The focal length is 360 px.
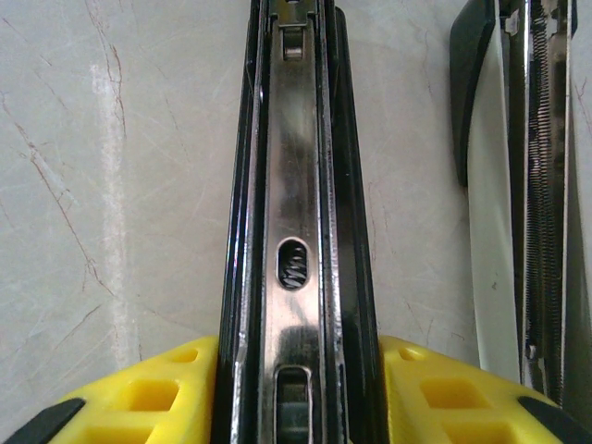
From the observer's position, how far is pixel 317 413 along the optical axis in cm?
6.4

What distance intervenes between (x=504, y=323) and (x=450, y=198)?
0.044 metres

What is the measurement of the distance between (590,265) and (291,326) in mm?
89

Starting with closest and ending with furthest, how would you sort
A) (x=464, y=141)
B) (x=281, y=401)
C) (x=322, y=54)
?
(x=281, y=401), (x=322, y=54), (x=464, y=141)

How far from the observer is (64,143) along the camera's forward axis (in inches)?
4.78

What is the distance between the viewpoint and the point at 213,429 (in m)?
0.073

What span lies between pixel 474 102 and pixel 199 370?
11.0 cm

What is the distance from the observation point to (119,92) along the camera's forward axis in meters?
0.123

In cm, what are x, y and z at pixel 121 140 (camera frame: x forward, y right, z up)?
(12.2, -5.7, 2.8)

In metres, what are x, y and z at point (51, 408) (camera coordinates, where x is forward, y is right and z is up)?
(0.061, -0.041, -0.031)

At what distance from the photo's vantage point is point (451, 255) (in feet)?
0.408

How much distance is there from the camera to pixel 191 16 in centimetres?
12.5

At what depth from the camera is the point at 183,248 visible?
12.1 centimetres

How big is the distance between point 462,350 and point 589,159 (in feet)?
0.267

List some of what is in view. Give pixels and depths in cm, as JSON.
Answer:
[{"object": "shiny metal magazine channel", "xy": [296, 176], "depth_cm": 8.2}]

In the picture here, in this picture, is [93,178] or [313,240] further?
[93,178]

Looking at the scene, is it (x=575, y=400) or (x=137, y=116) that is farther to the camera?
(x=137, y=116)

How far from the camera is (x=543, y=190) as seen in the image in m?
0.102
